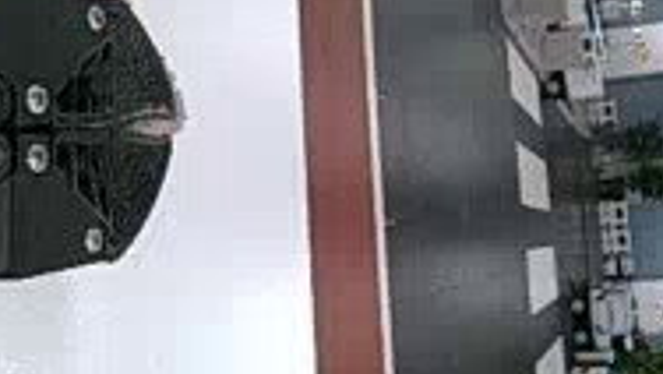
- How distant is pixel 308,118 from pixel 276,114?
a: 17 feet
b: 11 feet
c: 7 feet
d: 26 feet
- c: 7 feet
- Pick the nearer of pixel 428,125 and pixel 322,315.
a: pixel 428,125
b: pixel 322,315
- b: pixel 322,315
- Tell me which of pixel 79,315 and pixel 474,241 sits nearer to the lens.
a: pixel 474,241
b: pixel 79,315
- b: pixel 79,315
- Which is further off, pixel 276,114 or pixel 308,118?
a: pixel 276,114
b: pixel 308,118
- b: pixel 308,118
